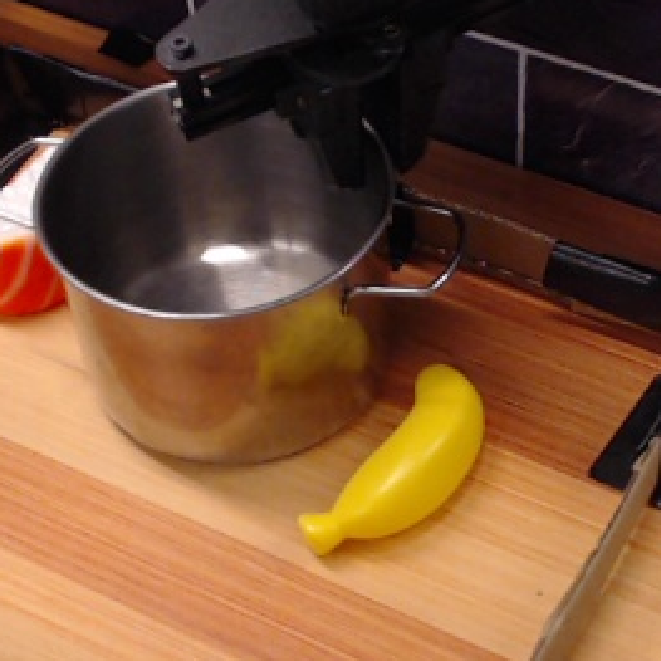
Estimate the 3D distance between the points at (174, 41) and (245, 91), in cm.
2.4
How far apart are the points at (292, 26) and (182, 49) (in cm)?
2.7
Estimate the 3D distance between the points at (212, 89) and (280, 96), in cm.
1.8
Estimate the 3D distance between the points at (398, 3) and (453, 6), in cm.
2.9
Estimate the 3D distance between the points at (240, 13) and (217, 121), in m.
0.030
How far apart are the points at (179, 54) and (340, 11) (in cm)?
4.0
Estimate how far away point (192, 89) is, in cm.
38.0
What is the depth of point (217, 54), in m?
0.369
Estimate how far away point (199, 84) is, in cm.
38.7
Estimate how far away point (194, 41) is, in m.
0.371
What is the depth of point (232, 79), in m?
0.388
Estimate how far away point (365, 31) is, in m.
0.376
